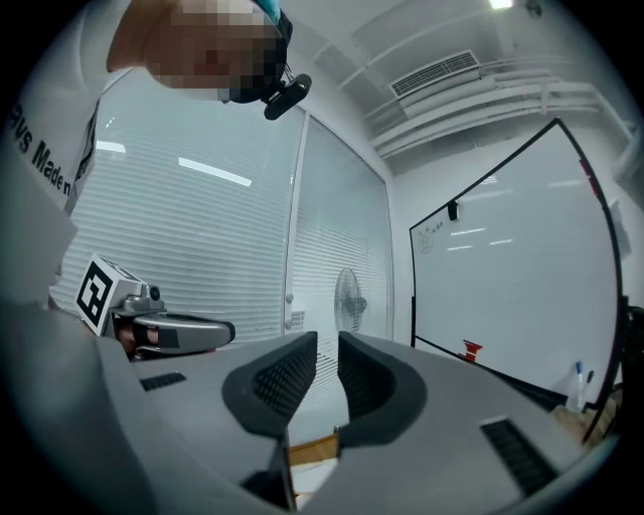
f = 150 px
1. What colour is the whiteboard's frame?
Black
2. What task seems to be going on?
A person seems to be working with hand-held grippers, but the exact task isn't clear.
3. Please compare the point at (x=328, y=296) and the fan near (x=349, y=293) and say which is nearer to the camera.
the point at (x=328, y=296)
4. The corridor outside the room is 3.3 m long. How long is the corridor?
The corridor is 3.3 m long.
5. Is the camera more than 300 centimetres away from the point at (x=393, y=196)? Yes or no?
no
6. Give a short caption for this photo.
Gripper's view of a bright office room
